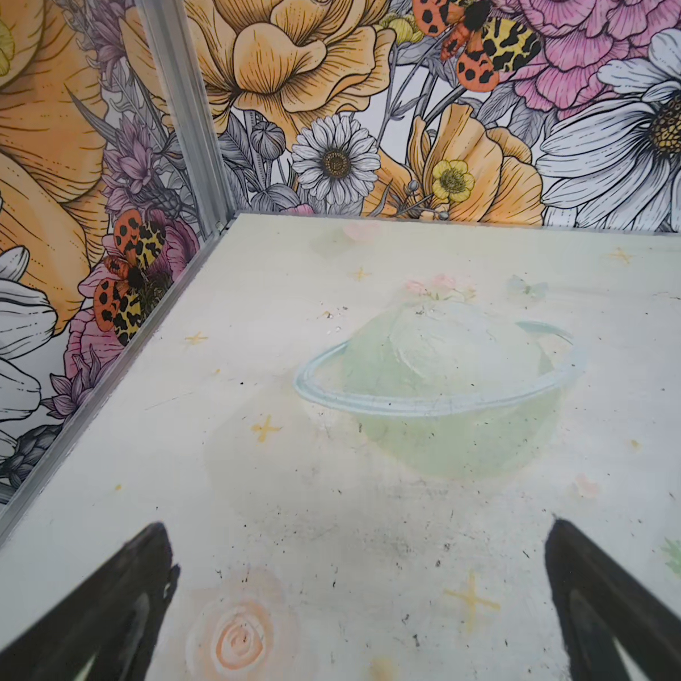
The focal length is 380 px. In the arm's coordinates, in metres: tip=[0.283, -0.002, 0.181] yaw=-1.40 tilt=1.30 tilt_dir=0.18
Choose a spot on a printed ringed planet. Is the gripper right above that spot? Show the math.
Printed ringed planet: pixel (442, 383)
Spot straight below the gripper: (367, 678)
Gap right in the image ≈ 0.072 m
Gap up in the image ≈ 0.188 m
Image right, in the arm's axes = (cos(yaw), sin(yaw)) = (cos(-1.40), sin(-1.40)) = (0.170, -0.985)
Image up, in the arm's axes = (-sin(yaw), cos(yaw)) = (0.985, 0.170)
Move = gap right × image right + gap up × image up = 0.072 × (0.170, -0.985) + 0.188 × (0.985, 0.170) = (0.197, -0.039) m
Target = tip + move = (0.283, -0.002) + (0.197, -0.039) = (0.480, -0.041) m
Length of the move = √(0.197² + (-0.039)²) = 0.201 m
Lined up (within 0.02 m)? 0.201 ≥ 0.02, so no
